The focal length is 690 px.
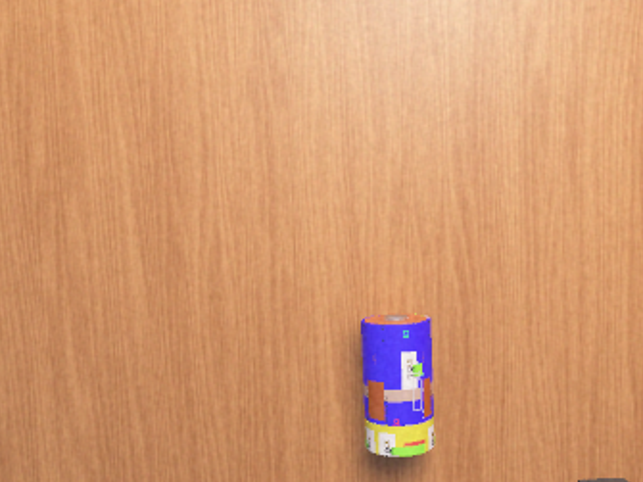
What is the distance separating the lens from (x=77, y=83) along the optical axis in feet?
1.11

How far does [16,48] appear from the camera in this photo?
13.31 inches

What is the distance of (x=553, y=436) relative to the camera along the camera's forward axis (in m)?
0.34

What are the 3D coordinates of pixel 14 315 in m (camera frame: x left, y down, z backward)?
(0.148, 0.037, -0.344)

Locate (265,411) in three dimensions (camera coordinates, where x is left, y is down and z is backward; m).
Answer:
(0.027, 0.085, -0.342)

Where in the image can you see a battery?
[398, 385]

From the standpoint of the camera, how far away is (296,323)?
340 millimetres

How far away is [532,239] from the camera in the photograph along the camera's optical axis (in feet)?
1.09

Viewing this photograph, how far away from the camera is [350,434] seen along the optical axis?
0.34m

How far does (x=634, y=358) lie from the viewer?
335mm

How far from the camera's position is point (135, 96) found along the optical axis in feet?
1.11
